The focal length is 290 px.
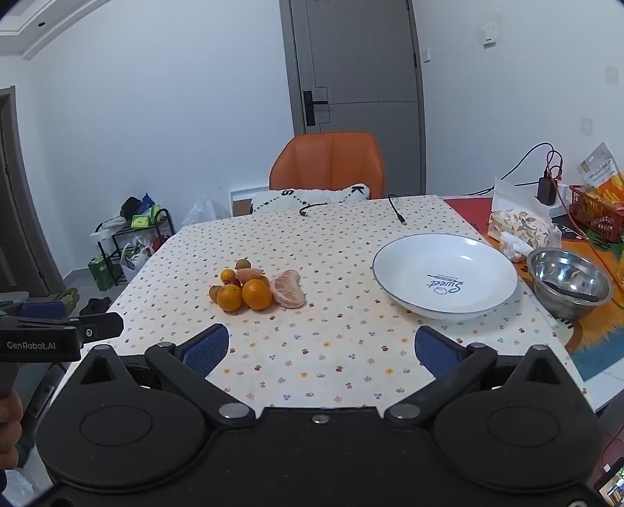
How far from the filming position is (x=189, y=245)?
62.8 centimetres

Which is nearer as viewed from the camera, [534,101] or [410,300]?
[410,300]

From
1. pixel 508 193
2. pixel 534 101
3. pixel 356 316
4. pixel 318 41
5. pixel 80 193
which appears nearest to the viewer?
pixel 356 316

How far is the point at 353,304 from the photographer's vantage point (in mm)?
388

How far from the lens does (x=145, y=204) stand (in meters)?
1.813

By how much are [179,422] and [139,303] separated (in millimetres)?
480

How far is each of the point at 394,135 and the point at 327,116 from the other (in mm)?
474

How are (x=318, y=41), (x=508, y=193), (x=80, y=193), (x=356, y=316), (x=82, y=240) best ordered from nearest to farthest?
(x=356, y=316), (x=508, y=193), (x=318, y=41), (x=80, y=193), (x=82, y=240)

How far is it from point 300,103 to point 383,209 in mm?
1349

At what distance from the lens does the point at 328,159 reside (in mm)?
1140

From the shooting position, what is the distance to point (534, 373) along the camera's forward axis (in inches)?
2.65

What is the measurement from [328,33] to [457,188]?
4.180 ft

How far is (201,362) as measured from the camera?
0.102 metres

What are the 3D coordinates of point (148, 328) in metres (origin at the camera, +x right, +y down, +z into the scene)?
(-0.257, 0.106, 0.370)

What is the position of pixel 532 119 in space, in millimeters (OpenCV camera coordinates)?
(772, -503, 765)

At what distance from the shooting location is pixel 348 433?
0.050 metres

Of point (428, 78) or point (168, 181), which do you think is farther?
point (168, 181)

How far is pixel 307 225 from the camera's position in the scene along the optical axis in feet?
2.143

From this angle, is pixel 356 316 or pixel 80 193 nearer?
pixel 356 316

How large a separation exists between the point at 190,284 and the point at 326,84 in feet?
5.439

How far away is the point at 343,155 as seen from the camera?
1.103m

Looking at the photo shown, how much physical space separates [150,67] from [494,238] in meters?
2.223

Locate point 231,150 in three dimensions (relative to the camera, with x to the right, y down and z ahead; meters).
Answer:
(-0.604, -0.721, 1.800)
